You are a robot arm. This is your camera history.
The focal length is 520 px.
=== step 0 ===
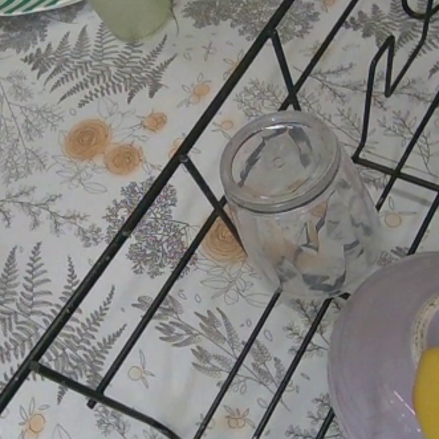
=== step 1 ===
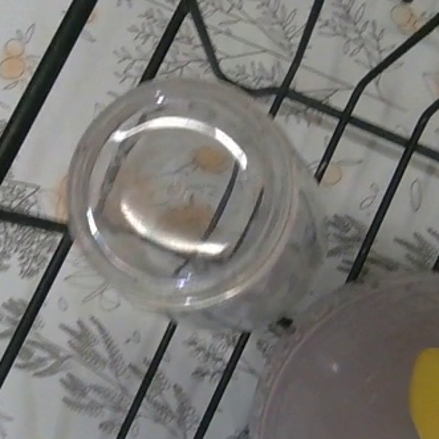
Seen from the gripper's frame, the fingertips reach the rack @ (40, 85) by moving 2.6 cm left, 4.2 cm up and 4.5 cm forward.
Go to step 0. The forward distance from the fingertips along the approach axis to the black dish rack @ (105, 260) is 11.5 cm.
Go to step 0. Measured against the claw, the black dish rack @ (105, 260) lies left.
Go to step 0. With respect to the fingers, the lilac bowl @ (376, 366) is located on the right.
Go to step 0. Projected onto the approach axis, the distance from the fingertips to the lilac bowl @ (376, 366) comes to 8.0 cm.
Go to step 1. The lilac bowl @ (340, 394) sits 6.7 cm from the gripper's fingertips.
